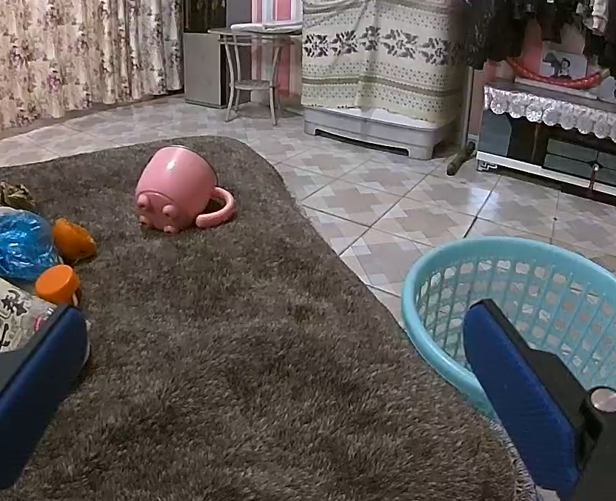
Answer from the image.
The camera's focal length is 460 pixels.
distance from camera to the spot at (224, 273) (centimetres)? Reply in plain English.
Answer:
The distance from the camera to the spot at (224, 273) is 39.6 cm.
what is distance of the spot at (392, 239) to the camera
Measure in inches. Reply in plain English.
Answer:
The spot at (392, 239) lies at roughly 58.2 in from the camera.
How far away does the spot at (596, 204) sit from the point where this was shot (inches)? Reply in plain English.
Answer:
The camera sees the spot at (596, 204) at a depth of 68.8 in.
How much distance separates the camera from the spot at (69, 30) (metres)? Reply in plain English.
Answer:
The spot at (69, 30) has a depth from the camera of 2.234 m.
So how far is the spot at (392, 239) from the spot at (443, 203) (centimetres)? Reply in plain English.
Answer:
Straight-line distance, the spot at (392, 239) to the spot at (443, 203): 38.7 cm.
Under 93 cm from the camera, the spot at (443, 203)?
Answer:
no
